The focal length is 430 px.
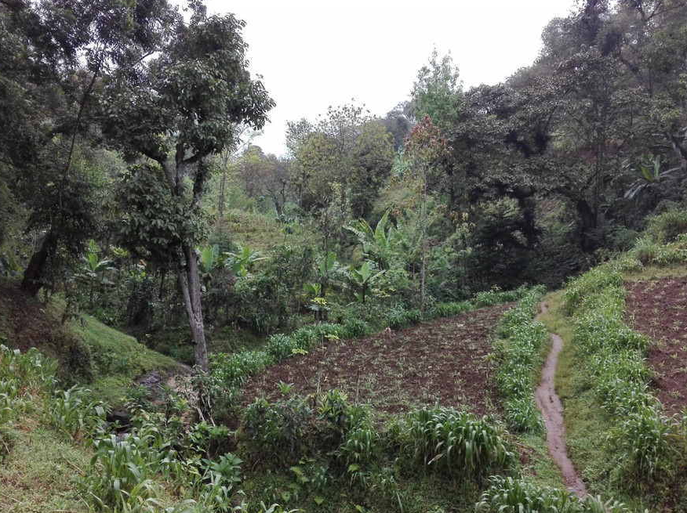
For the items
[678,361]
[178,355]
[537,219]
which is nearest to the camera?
[678,361]

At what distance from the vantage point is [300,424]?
5393mm

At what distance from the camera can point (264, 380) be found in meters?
7.97

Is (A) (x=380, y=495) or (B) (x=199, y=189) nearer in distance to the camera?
(A) (x=380, y=495)

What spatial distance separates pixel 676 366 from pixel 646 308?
9.18ft

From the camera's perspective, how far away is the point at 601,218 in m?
17.3

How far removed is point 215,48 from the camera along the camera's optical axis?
26.0ft

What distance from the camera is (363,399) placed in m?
6.77

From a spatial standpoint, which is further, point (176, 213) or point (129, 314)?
point (129, 314)

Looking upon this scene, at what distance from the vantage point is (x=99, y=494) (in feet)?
10.2

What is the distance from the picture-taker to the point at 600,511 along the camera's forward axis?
3.79 meters

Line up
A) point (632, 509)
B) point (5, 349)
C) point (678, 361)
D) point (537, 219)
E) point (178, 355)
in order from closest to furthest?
point (632, 509) → point (5, 349) → point (678, 361) → point (178, 355) → point (537, 219)

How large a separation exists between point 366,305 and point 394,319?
1331 millimetres

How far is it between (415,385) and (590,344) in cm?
340

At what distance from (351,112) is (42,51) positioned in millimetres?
11944

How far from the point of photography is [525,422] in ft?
19.3

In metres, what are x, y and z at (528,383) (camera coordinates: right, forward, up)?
(3.05, 7.04, -2.09)

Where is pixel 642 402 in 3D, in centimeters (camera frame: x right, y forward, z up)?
(375, 535, -184)

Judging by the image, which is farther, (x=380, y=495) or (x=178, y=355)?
(x=178, y=355)

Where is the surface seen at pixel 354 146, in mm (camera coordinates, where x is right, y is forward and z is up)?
(482, 19301, 4963)

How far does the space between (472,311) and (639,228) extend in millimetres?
7847

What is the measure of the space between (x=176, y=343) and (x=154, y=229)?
4.85 metres

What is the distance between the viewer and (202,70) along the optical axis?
7096 millimetres
